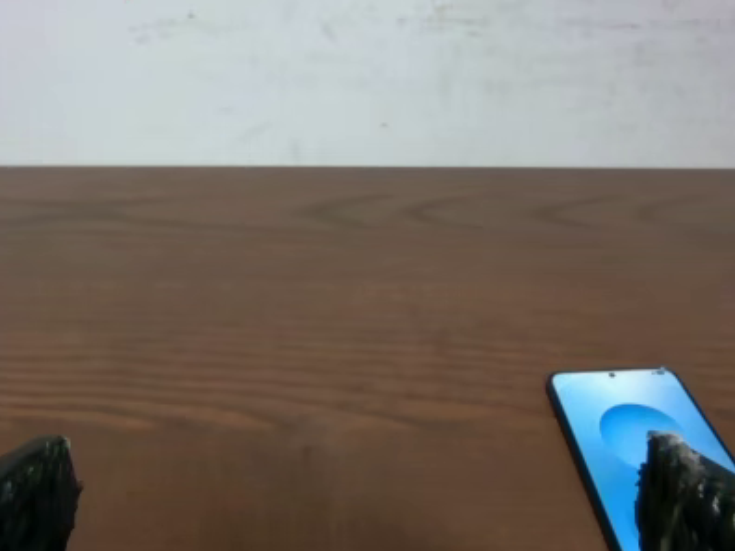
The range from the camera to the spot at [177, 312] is 401 millimeters.
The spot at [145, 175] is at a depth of 583 millimeters.
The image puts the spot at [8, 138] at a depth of 580 millimeters.
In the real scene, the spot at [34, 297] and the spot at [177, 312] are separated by 104 millimeters, point to point.
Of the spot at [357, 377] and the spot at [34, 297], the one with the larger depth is the spot at [34, 297].
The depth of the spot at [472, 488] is 286 millimeters.
